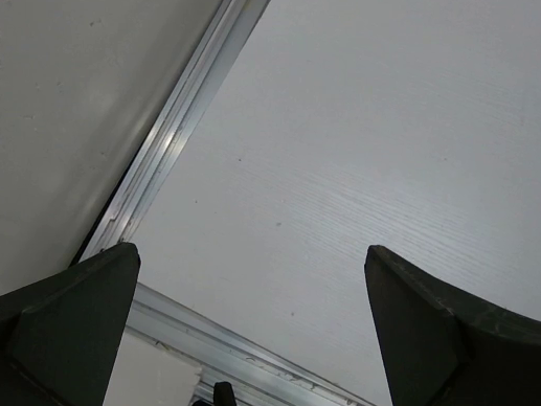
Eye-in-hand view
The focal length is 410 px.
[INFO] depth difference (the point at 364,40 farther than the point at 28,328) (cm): 48
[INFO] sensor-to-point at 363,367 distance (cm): 44
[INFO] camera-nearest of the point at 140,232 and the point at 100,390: point at 100,390
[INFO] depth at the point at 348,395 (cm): 43
